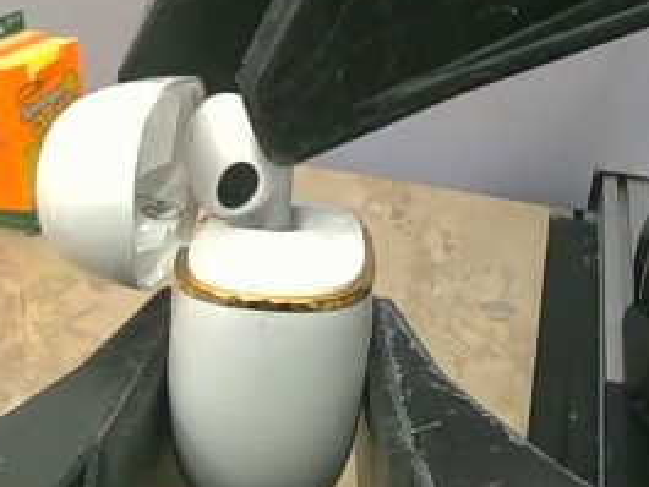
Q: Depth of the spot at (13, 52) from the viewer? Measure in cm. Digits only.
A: 61.5
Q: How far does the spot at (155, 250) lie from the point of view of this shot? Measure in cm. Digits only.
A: 11.8
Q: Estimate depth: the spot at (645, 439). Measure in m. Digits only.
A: 0.490
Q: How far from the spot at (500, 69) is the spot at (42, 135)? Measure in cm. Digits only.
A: 54.6
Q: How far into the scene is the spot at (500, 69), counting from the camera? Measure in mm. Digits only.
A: 129
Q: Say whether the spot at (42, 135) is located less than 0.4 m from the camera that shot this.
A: No.
